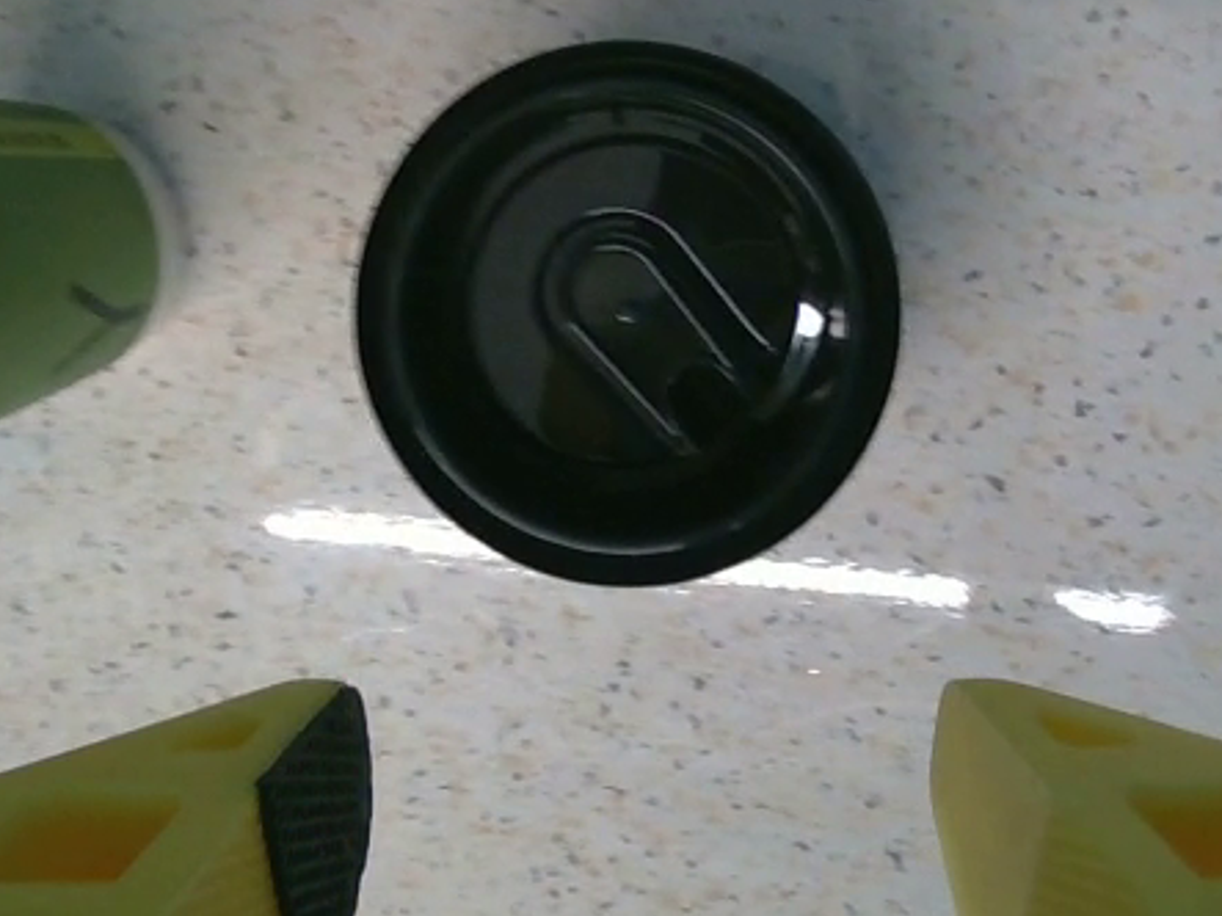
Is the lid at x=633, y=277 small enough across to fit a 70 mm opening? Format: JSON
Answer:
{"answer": false}
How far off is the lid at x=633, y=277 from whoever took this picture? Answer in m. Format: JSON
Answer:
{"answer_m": 0.192}
